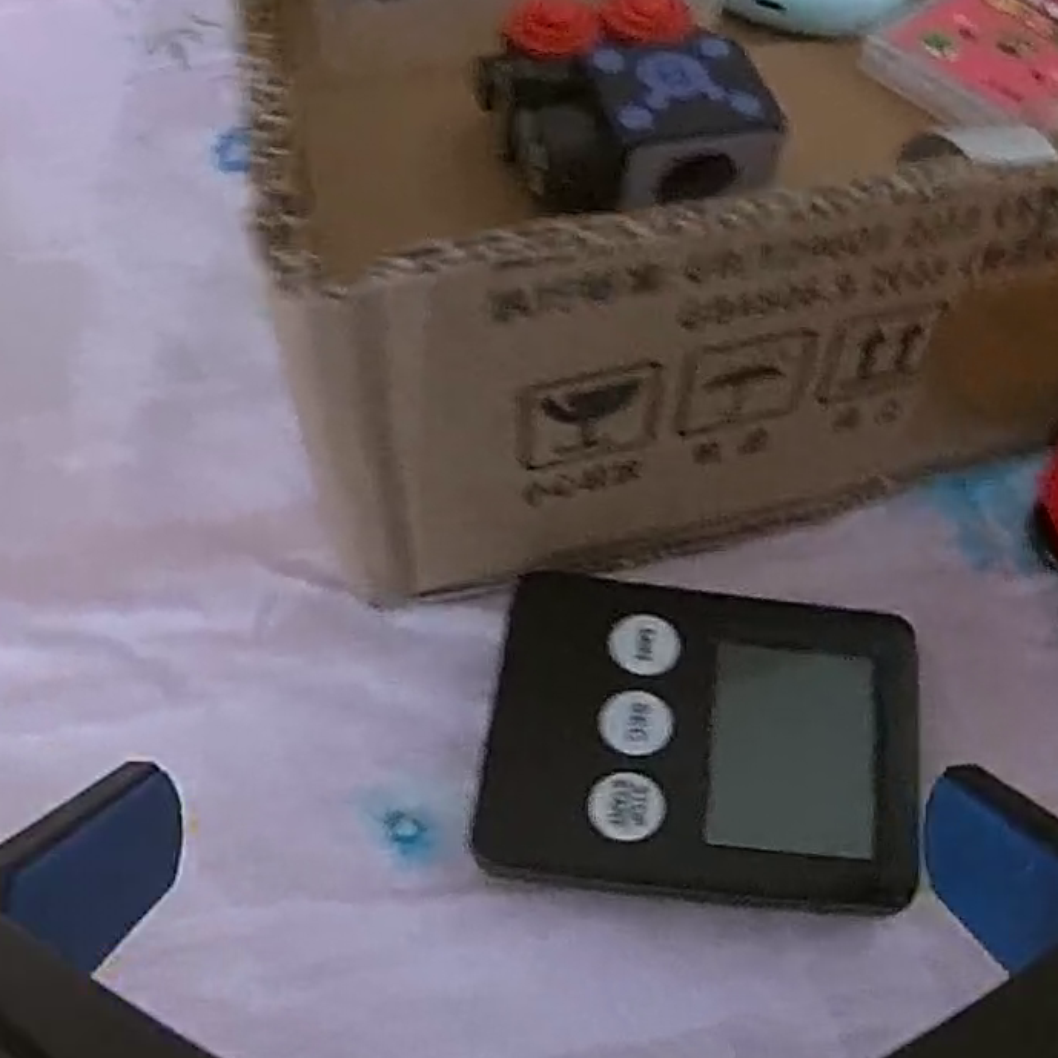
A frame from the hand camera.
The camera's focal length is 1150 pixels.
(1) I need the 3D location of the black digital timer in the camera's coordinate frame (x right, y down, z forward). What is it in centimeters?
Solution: [2.1, 3.7, 17.1]
